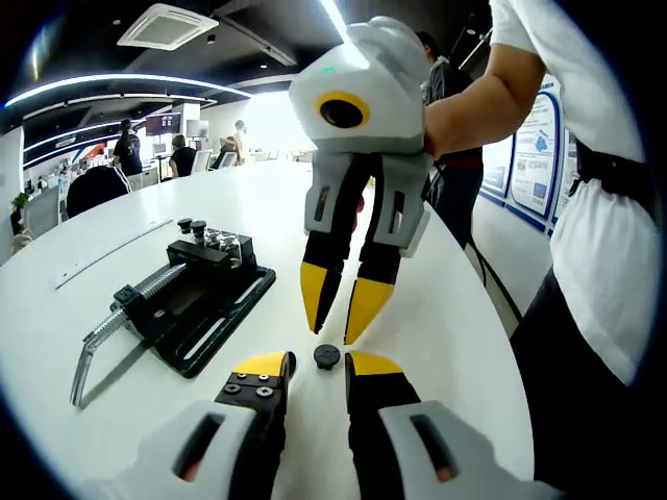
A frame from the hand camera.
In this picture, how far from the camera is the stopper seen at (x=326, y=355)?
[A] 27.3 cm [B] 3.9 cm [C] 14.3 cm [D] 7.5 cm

[C] 14.3 cm

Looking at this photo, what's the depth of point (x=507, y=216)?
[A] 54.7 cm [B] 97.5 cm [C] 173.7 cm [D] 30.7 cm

[C] 173.7 cm

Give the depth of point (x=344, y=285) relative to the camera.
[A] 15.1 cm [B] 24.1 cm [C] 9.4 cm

[B] 24.1 cm

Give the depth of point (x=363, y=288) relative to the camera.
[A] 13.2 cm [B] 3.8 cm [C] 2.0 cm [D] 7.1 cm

[A] 13.2 cm

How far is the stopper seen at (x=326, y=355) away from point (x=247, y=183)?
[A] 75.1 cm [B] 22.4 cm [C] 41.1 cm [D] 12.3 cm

[A] 75.1 cm

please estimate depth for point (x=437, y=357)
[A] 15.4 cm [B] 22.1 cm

[A] 15.4 cm

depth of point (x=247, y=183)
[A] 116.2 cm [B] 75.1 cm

[B] 75.1 cm

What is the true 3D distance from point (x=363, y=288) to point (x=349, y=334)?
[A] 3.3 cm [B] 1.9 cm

[A] 3.3 cm

